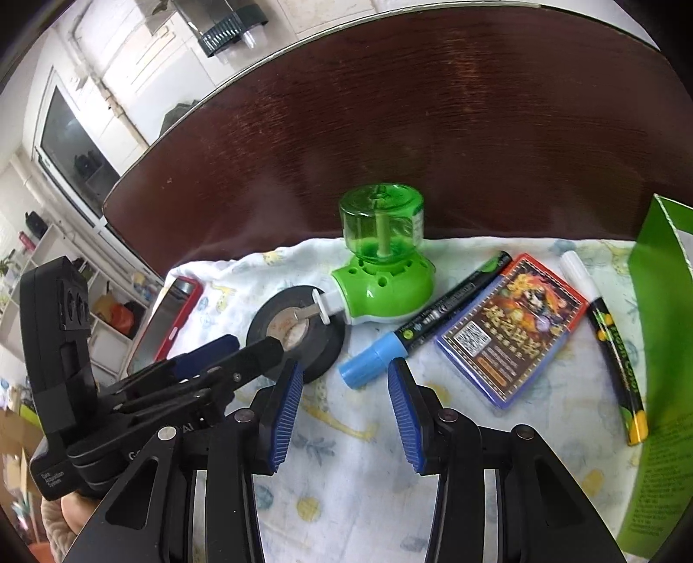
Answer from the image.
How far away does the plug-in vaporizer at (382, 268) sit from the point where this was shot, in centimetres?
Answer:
The camera is 15 centimetres from the plug-in vaporizer at (382, 268).
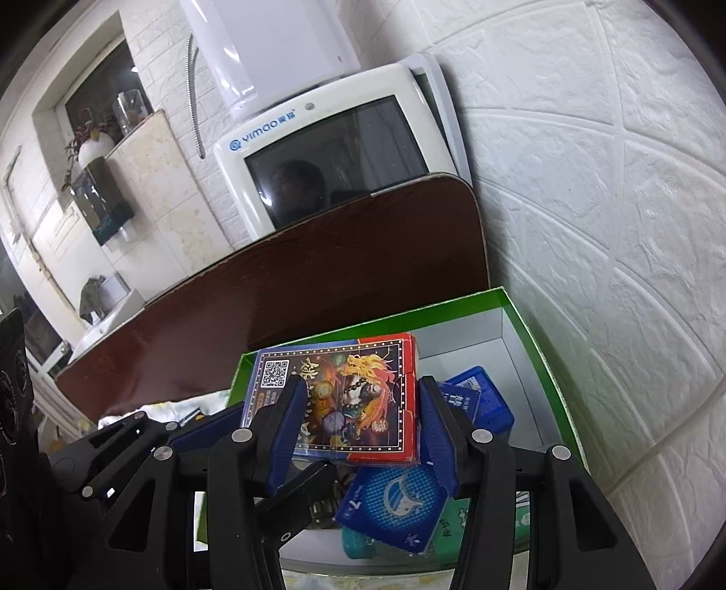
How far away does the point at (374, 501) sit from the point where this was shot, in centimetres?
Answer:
The camera is 13 centimetres from the point at (374, 501).
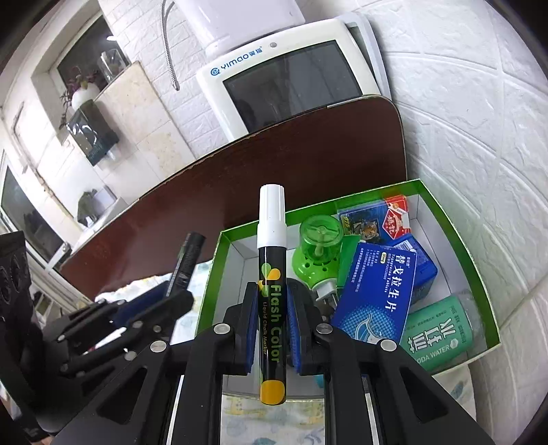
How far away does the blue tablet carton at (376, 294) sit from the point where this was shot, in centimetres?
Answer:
The camera is 14 centimetres from the blue tablet carton at (376, 294).
